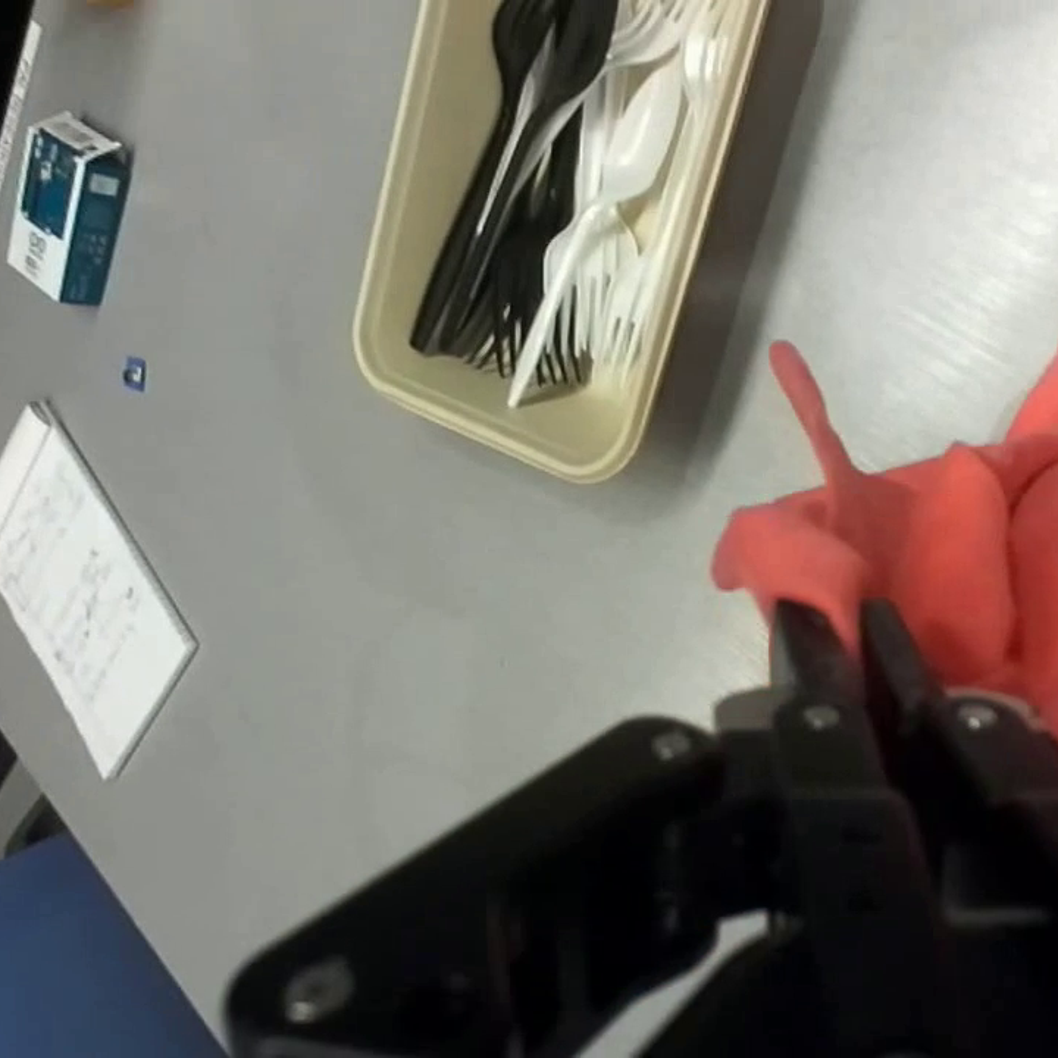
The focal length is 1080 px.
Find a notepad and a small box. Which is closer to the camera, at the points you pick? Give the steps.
Notepad: at (84, 604), depth ≈ 68.1 cm
Small box: at (68, 204), depth ≈ 61.5 cm
Compare the depths: 61.5 < 68.1
Closer to the camera: small box
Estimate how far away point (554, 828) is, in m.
0.105
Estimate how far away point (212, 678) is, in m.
0.619
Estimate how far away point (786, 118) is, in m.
0.404
